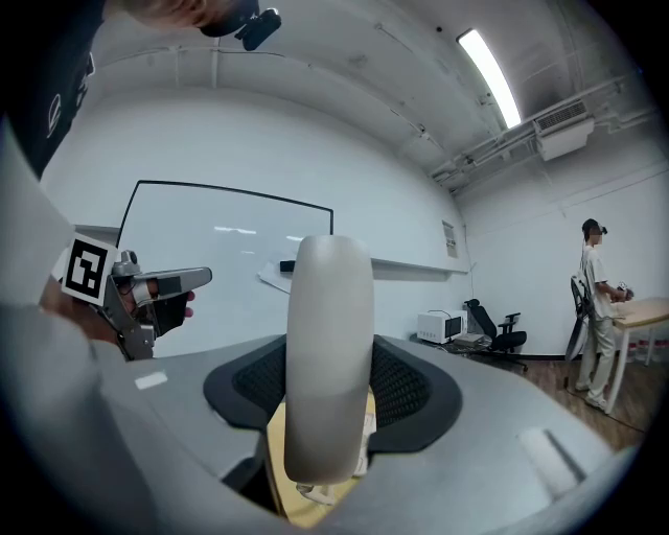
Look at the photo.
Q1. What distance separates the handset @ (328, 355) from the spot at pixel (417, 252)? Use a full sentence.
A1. distance from the handset @ (328, 355) to the spot at pixel (417, 252) is roughly 69.6 in

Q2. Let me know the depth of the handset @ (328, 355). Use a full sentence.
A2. Looking through the camera, the handset @ (328, 355) is about 2.9 in away.

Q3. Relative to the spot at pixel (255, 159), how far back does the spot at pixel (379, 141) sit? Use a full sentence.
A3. Compared with the spot at pixel (255, 159), the spot at pixel (379, 141) is farther from the lens by 34.1 in.

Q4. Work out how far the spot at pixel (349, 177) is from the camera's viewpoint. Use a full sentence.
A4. In this image, the depth of the spot at pixel (349, 177) is roughly 53.4 in.

